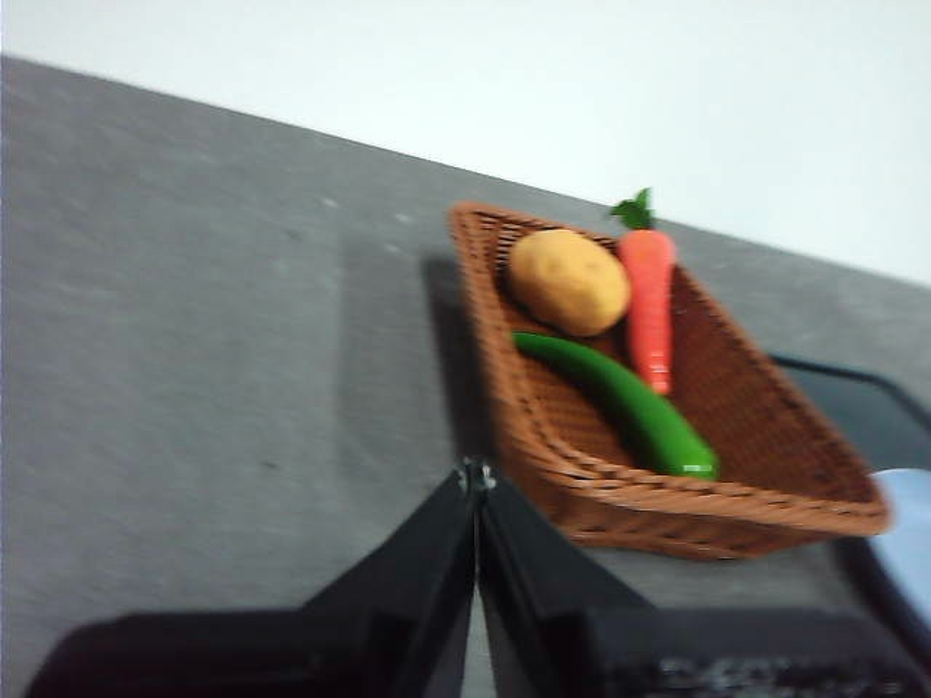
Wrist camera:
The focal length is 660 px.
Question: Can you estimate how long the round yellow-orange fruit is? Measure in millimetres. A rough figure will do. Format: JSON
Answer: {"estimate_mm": 92}

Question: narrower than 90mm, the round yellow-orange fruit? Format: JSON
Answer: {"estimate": true}

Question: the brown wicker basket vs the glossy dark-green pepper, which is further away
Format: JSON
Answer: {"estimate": "glossy dark-green pepper"}

